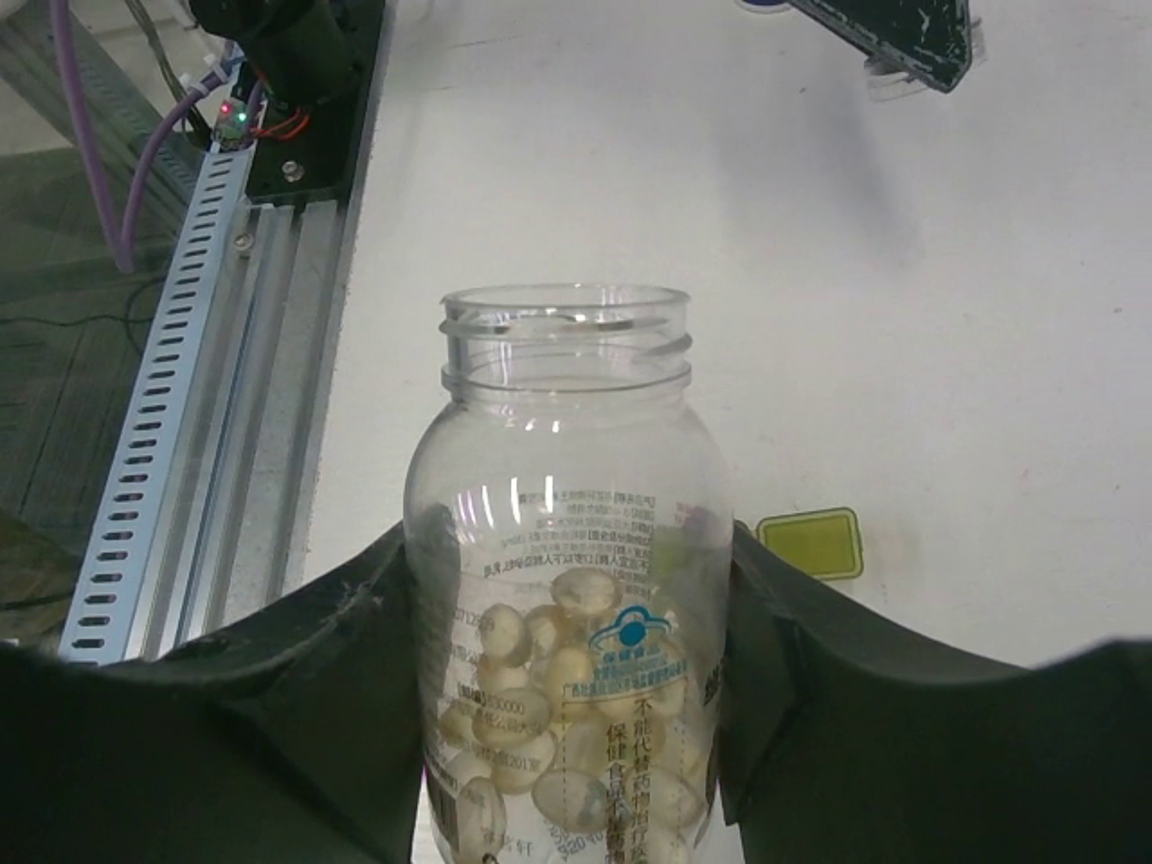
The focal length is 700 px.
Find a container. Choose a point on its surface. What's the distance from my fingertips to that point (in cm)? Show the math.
Where the fingertips would meet: pixel (572, 520), depth ≈ 14.9 cm
Container: pixel (569, 512), depth ≈ 9.2 cm
Ahead = object depth − fingertip depth = 9.2 − 14.9 = -5.7 cm
Right of the fingertips ≈ 0.0 cm
Down from the fingertips ≈ -0.8 cm
Straight-line distance = √(ahead² + right² + down²) = √((-5.7)² + 0.0² + (-0.8)²) = 5.8 cm
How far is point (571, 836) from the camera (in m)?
0.098
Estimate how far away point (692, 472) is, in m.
0.099
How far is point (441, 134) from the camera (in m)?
0.447
